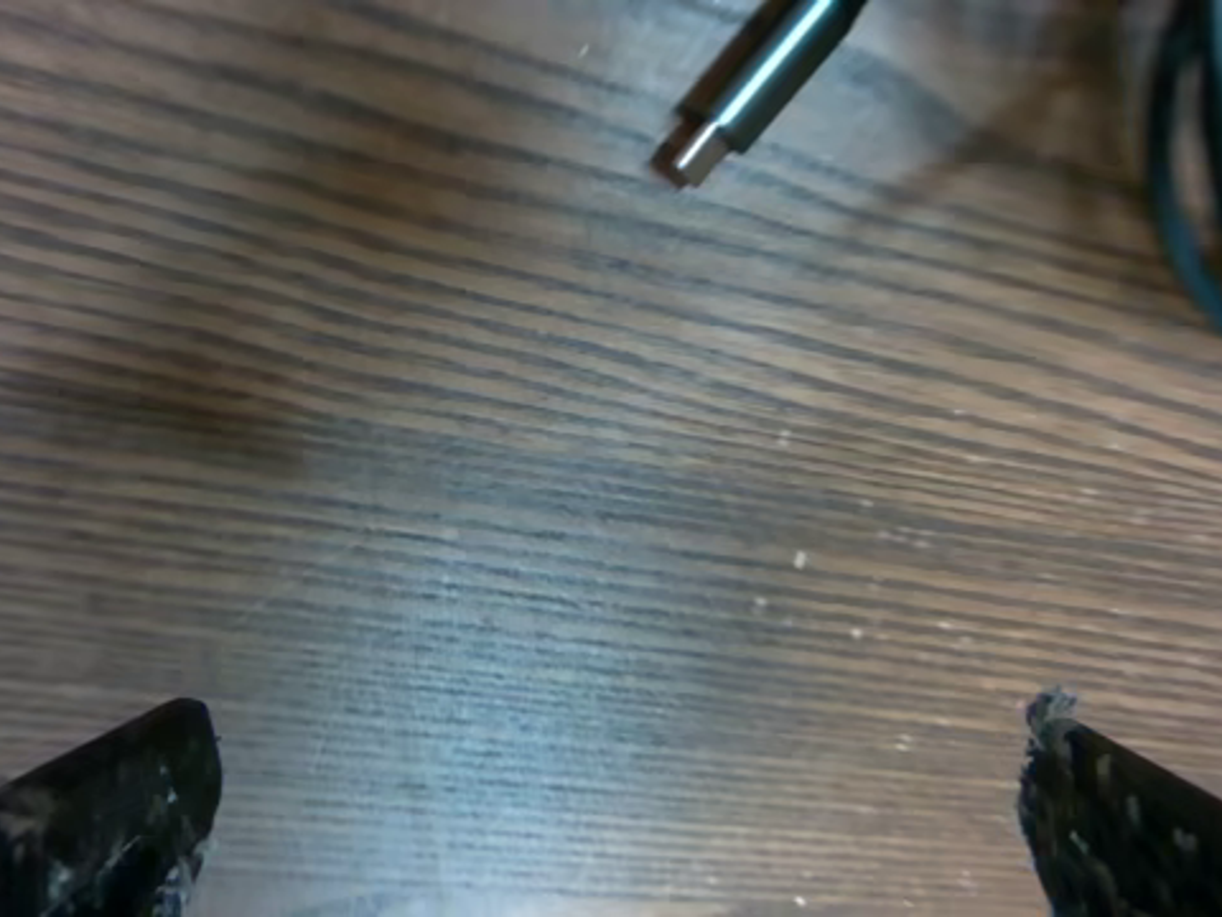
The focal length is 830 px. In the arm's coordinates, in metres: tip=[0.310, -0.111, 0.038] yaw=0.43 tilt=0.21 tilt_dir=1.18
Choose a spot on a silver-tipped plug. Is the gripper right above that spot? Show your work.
Silver-tipped plug: pixel (777, 52)
Going straight down, the gripper lands at: (584, 576)
Error right in the picture ~ 0.025 m
Error up in the picture ~ 0.080 m
Picture right, in the arm's axes = (cos(yaw), sin(yaw)) = (cos(0.43), sin(0.43)) = (0.909, 0.417)
Picture up, in the arm's axes = (-sin(yaw), cos(yaw)) = (-0.417, 0.909)
Move = error right * picture right + error up * picture up = 0.025 * (0.909, 0.417) + 0.080 * (-0.417, 0.909) = (-0.011, 0.083) m
New position = tip + move = (0.310, -0.111) + (-0.011, 0.083) = (0.299, -0.028) m
Length of the move = sqrt((-0.011)**2 + 0.083**2) = 0.084 m
Lined up (within 0.02 m)? 0.084 >= 0.02, so no
